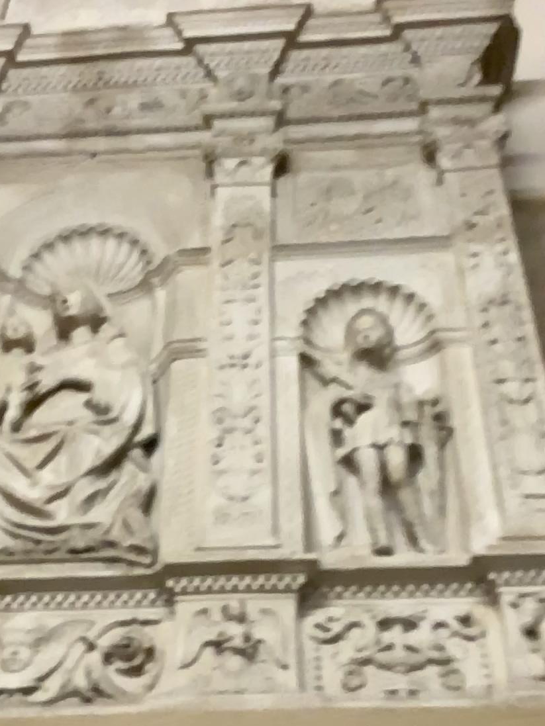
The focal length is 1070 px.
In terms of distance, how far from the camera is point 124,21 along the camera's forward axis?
311 cm

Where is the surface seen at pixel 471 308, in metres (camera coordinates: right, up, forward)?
(0.44, 0.12, 2.40)

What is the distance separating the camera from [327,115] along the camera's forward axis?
294 centimetres

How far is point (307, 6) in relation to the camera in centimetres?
311

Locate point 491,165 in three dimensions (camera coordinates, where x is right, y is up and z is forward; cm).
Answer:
(54, 49, 272)

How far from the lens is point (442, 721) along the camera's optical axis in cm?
162

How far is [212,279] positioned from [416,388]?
57 cm

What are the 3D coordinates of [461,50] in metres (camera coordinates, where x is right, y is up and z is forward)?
(0.51, 0.84, 2.98)

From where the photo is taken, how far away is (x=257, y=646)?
1.83 m

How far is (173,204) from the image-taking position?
2762 millimetres

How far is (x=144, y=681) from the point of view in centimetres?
179

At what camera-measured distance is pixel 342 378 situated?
2336 mm

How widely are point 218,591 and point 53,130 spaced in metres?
1.55

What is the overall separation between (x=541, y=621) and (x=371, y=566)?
1.03ft

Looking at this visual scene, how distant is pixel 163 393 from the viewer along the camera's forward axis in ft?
7.60

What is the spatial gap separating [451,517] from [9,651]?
869 mm
